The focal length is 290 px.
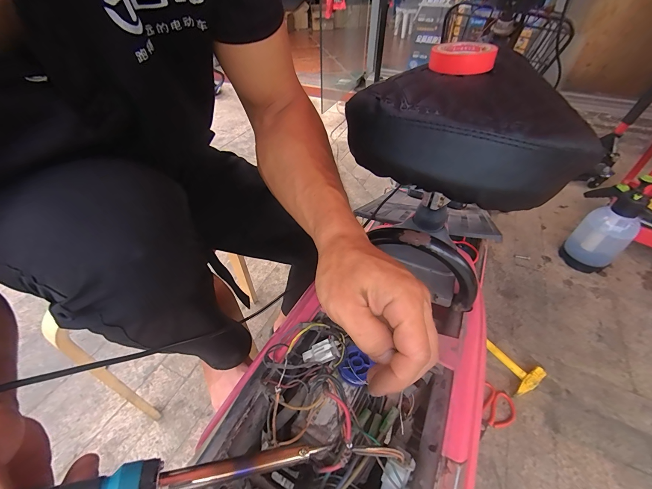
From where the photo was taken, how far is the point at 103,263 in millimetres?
180

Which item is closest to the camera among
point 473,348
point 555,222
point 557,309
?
point 473,348

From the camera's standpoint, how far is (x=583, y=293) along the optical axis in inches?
38.59

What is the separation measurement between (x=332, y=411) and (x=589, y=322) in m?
1.058

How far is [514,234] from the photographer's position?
1173 mm

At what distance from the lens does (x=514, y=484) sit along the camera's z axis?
63.0 cm

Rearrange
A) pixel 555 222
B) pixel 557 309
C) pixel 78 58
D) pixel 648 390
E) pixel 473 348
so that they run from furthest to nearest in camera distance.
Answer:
pixel 555 222 → pixel 557 309 → pixel 648 390 → pixel 473 348 → pixel 78 58

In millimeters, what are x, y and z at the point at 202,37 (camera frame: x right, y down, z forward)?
(-104, -175, 245)

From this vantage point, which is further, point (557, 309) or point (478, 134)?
point (557, 309)

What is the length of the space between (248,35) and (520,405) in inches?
37.81

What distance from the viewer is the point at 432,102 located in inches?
8.63

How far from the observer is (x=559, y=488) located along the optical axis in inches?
24.79

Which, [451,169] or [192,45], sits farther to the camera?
[192,45]

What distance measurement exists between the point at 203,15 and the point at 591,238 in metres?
1.293

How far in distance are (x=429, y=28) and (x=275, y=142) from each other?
181.6cm

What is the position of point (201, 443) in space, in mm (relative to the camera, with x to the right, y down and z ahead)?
(-96, 153, 223)

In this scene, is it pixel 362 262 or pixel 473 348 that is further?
pixel 473 348

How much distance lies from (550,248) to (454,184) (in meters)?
1.198

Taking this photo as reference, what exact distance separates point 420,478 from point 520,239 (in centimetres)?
119.2

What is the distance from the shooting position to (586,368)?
80.8 centimetres

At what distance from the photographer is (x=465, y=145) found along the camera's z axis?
0.681ft

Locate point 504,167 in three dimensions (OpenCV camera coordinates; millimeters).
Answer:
(128, -55, 207)

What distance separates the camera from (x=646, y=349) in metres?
0.853
